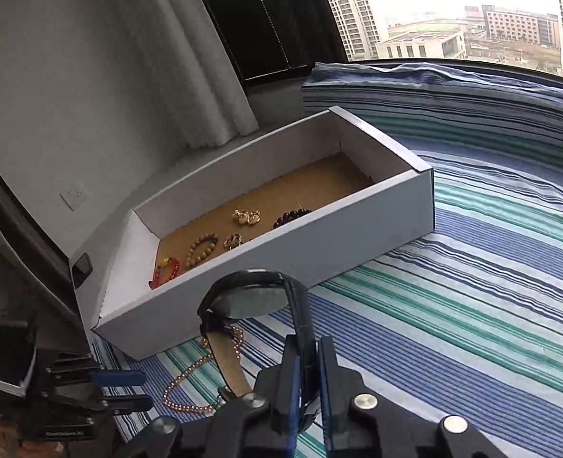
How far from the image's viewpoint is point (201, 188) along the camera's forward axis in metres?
0.574

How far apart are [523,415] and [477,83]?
0.537 metres

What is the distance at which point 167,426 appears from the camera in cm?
6.1

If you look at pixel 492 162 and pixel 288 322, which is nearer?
pixel 288 322

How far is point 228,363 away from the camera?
0.145 m

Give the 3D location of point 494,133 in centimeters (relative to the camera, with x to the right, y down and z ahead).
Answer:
(38.8, -19.3, 41.6)

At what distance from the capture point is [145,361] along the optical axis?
1.233 ft

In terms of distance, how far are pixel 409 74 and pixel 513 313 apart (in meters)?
0.504

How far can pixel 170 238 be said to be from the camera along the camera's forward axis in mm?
592

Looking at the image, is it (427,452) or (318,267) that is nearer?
(427,452)

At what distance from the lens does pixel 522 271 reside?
255 mm

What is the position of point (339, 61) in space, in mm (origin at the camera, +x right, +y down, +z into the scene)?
(150, -479, 714)

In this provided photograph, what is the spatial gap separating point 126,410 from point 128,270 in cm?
28.7

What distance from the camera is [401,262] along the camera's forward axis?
0.339 m

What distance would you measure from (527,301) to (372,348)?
189mm

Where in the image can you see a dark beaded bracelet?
[292, 217]

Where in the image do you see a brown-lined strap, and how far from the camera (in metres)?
[228, 363], 0.145 metres

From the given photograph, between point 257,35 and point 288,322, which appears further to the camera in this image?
point 257,35

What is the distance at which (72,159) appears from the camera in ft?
2.637
